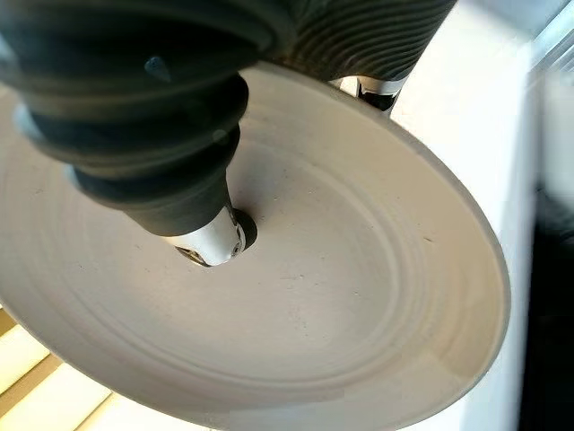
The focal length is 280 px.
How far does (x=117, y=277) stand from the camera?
154 mm

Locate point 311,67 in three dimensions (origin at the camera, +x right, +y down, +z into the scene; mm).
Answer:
(12, -50, 88)

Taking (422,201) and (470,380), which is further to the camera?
(470,380)

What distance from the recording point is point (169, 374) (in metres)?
0.19

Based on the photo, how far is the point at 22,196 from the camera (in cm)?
12.0

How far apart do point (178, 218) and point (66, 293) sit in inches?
5.05

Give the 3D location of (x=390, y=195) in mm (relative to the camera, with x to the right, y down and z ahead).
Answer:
(35, -10, 85)

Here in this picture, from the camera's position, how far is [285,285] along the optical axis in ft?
0.46

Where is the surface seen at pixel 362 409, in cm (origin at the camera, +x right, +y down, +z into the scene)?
(4.9, 10.0, 15.7)

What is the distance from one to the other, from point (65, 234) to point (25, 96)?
0.11 m

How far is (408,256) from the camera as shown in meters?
0.11

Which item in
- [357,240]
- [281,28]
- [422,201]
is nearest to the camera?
[281,28]

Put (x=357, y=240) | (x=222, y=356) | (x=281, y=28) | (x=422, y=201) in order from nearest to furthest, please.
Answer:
1. (x=281, y=28)
2. (x=422, y=201)
3. (x=357, y=240)
4. (x=222, y=356)

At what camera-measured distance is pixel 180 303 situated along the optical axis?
0.531 ft

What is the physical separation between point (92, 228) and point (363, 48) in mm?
136

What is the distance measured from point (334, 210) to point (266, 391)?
13.7 centimetres

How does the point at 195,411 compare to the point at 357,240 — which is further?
the point at 195,411

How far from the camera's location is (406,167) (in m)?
0.07

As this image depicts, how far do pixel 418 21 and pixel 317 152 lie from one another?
0.04 meters

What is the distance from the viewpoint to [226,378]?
18.4cm

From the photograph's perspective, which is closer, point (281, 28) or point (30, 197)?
point (281, 28)

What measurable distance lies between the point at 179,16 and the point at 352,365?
16.3 centimetres

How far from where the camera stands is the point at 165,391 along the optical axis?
0.636 ft
